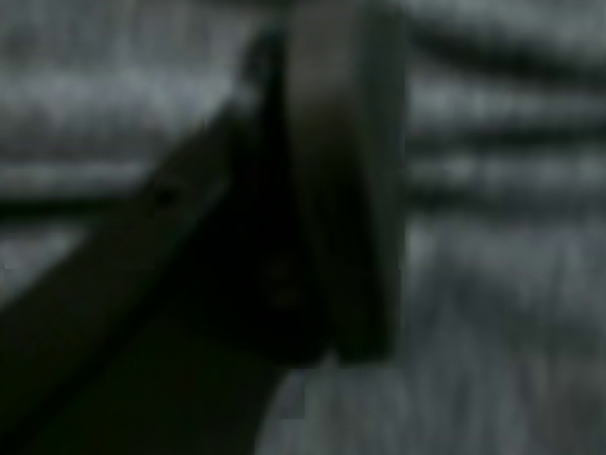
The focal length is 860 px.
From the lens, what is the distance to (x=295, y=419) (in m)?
0.182

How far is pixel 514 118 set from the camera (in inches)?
7.21

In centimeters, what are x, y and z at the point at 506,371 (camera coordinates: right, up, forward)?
(4.3, -3.0, 18.0)

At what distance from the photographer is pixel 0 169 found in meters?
0.187

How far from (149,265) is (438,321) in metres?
0.112

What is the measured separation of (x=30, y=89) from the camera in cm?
19.0

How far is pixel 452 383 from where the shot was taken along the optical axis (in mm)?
181

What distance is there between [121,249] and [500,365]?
11.6 cm

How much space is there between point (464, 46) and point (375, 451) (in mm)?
88

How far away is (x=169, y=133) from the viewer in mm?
187

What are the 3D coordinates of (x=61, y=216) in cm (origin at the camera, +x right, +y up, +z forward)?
(-4.6, 0.3, 18.8)

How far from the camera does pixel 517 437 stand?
17.8cm

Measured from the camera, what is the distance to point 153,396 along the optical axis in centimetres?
7.9

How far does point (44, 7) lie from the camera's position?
0.640 ft

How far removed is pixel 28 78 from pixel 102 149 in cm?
2.2

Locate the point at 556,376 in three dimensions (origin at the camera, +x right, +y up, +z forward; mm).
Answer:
(54, -32, 179)
